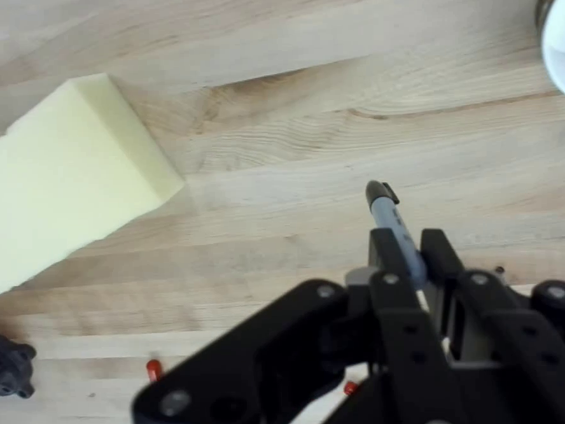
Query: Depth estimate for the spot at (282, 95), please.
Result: I'd say 43.5 cm.
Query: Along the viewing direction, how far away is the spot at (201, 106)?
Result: The spot at (201, 106) sits about 46.2 cm away.
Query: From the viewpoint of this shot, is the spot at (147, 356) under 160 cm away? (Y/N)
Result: Y
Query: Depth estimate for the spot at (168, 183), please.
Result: I'd say 49.3 cm.
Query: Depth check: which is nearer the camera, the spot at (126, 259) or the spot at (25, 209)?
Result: Pretty sure it's the spot at (25, 209).
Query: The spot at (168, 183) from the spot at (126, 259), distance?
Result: Around 15.1 cm.
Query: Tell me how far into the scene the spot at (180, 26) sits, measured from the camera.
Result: About 42.9 cm from the camera.
